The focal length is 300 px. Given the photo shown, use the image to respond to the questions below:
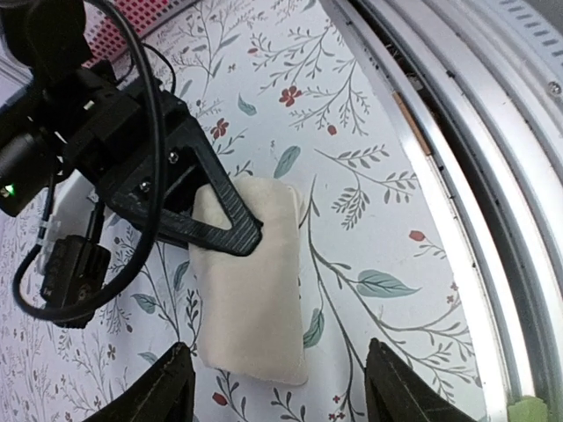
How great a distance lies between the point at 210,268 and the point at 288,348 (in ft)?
0.179

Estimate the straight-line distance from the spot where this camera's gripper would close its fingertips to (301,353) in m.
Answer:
0.056

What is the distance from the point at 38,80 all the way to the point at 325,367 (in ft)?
0.818

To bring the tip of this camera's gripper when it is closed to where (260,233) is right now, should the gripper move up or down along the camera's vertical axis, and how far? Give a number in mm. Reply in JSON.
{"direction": "up", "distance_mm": 39}

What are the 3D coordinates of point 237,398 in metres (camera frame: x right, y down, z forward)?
(-0.025, 0.119, 0.159)

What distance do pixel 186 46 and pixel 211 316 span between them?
312 mm

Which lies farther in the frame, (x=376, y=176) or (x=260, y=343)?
(x=376, y=176)

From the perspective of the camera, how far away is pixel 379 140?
0.175 m

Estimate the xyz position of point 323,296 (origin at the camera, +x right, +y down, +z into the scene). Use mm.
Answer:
(24, 50, 160)

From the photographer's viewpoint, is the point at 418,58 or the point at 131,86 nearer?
the point at 131,86

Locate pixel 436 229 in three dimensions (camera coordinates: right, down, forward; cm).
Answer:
(8.4, 1.2, 14.5)

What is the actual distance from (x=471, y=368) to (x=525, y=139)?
0.436 feet

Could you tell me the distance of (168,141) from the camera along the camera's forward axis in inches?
5.74

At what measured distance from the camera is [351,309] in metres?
0.151

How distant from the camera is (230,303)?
13.1cm

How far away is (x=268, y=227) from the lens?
5.90 inches

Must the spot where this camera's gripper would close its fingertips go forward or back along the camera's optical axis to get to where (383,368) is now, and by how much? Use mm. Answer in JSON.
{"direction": "back", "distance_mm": 18}

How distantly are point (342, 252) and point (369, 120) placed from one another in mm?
86

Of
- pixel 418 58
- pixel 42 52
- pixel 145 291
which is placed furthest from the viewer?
pixel 145 291

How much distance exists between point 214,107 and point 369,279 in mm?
188

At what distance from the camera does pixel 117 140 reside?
131mm

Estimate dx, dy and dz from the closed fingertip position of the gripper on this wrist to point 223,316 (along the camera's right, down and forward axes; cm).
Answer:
(-2.5, -0.2, 3.5)

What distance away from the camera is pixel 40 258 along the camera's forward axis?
0.430 ft

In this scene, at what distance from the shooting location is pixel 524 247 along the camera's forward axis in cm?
12.2

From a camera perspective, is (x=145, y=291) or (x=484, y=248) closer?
(x=484, y=248)

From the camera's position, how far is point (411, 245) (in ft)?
0.488

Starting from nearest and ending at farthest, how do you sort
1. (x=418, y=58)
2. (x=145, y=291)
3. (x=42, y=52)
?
(x=42, y=52)
(x=418, y=58)
(x=145, y=291)
